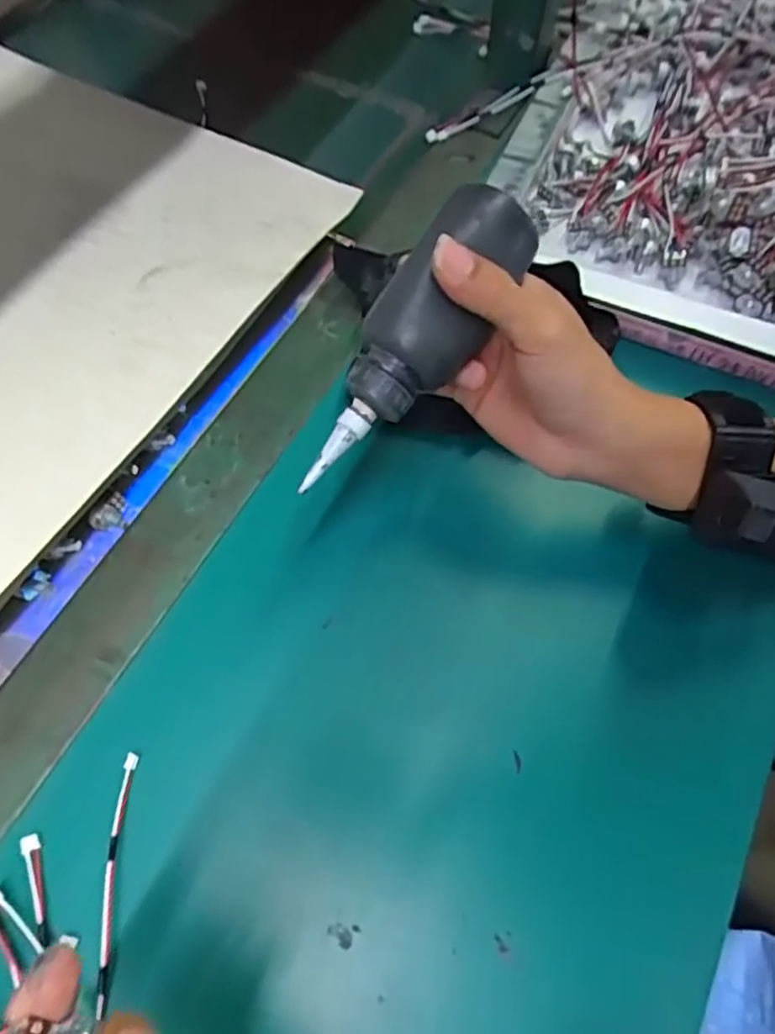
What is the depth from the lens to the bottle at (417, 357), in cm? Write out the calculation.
Opposite edges: (507, 192), (301, 493)
Actual size across the view ≈ 15.8 cm
Size in pixels = √((507 − 301)² + (493 − 192)²) = 365 px
Focal length ≈ 680 px
Depth = focal length × actual size ÷ size in pixels = 680 × 15.8 ÷ 365 = 29.4 cm
